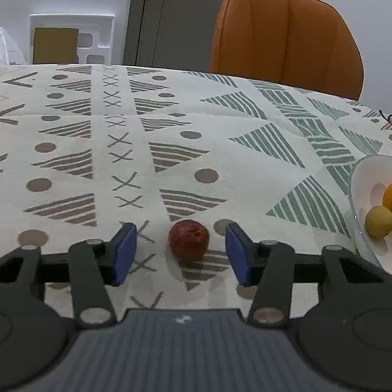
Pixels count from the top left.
### How wide is the wrinkled dark red fruit at column 188, row 240 where the fingers would close on it? Answer in metres.
0.023 m

